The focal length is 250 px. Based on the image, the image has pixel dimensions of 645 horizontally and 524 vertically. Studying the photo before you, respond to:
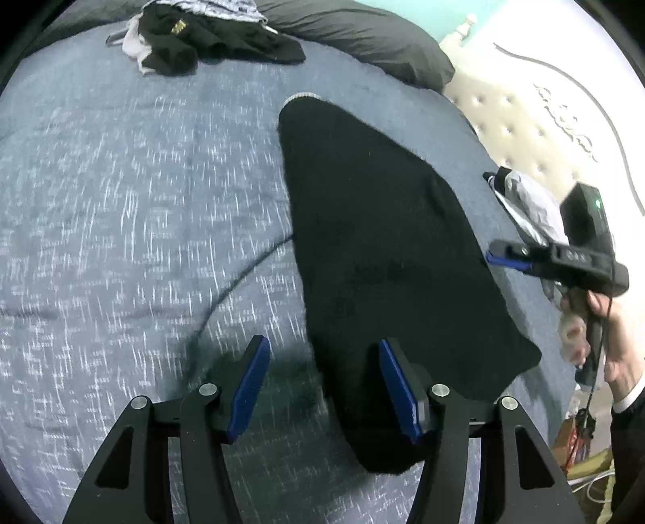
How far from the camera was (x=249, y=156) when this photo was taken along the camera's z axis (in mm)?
197

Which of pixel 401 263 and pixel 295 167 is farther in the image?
pixel 295 167

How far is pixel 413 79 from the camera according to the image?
2.302 ft

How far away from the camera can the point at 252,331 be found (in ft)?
0.476

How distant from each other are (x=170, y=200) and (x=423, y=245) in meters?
0.193

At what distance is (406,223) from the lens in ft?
0.633

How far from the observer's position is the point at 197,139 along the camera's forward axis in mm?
178

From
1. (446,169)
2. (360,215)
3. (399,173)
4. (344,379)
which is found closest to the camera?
(344,379)

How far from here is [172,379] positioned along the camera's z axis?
108mm

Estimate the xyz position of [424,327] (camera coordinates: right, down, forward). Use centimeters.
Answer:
(6.8, 3.7, 15.4)

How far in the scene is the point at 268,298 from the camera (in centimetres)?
15.9

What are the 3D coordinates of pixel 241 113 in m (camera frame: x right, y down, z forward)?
(-0.087, -0.172, 0.220)

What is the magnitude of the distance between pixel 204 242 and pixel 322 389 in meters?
0.121

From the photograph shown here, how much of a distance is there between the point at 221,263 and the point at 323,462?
142 mm

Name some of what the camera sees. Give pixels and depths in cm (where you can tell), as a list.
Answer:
- dark grey pillow (363, 32)
- blue-grey bedspread (141, 201): 13.3 cm
- black garment (386, 250): 17.5 cm
- cream tufted headboard (524, 120)

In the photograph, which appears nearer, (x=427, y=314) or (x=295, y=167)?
(x=427, y=314)

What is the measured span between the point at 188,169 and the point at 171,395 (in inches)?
6.23

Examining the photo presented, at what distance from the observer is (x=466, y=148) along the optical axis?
624 mm
